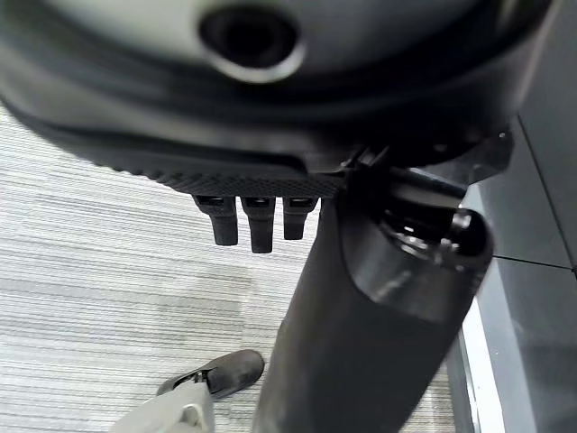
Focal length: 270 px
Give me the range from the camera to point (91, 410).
47.1 cm, roughly.

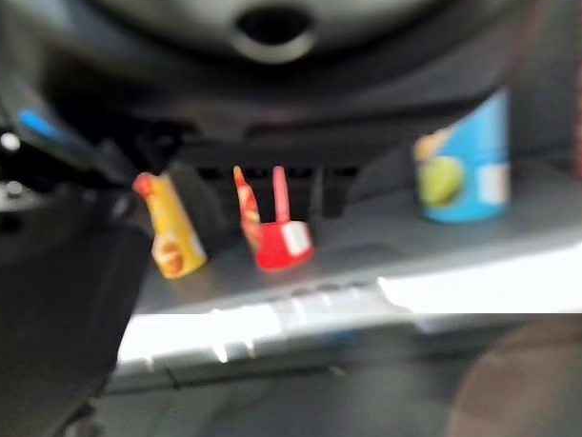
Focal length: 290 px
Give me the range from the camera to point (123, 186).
7.0 cm, roughly.

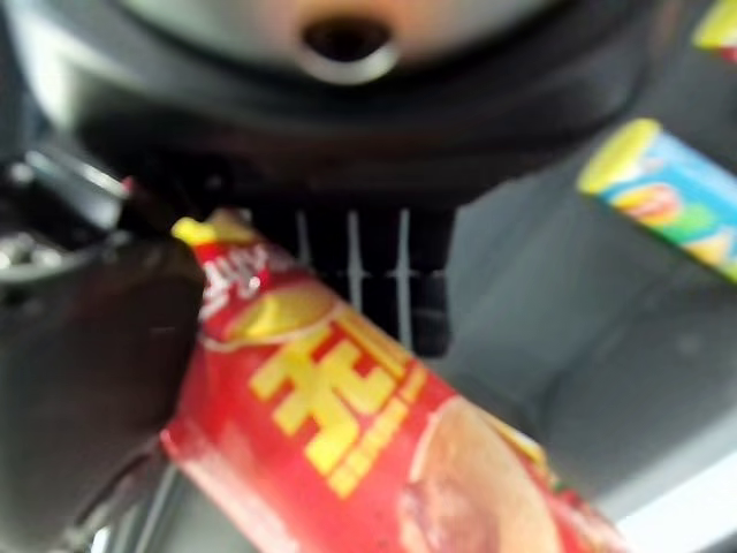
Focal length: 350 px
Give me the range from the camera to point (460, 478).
7.7 cm, roughly.

